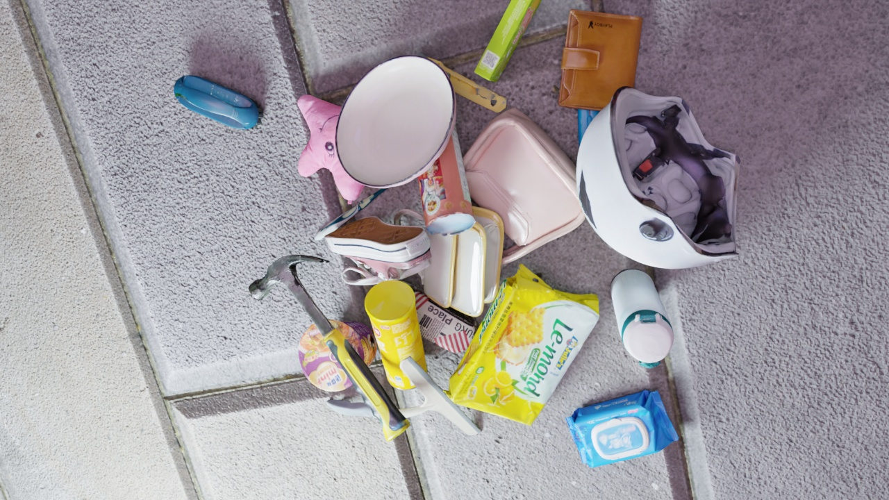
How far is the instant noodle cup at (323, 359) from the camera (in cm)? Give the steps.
Edges: (298, 356), (375, 356)
True size across the view ≈ 12.5 cm
Size in the image = 375 − 298 = 77 px
Focal length ≈ 640 px
Depth = focal length × true size ÷ size in the image = 640 × 12.5 ÷ 77 = 103.9 cm
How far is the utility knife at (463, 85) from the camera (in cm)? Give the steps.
Edges: (428, 59), (506, 103)
True size across the view ≈ 13.3 cm
Size in the image = √((506 − 428)² + (103 − 59)²) = 90 px
Depth = focal length × true size ÷ size in the image = 640 × 13.3 ÷ 90 = 94.6 cm
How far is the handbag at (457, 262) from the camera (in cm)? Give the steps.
Edges: (473, 206), (473, 317)
True size across the view ≈ 16.8 cm
Size in the image = 317 − 206 = 111 px
Depth = focal length × true size ÷ size in the image = 640 × 16.8 ÷ 111 = 96.9 cm
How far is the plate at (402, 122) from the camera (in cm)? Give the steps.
Edges: (398, 57), (398, 186)
True size across the view ≈ 17.8 cm
Size in the image = 186 − 57 = 129 px
Depth = focal length × true size ÷ size in the image = 640 × 17.8 ÷ 129 = 88.3 cm
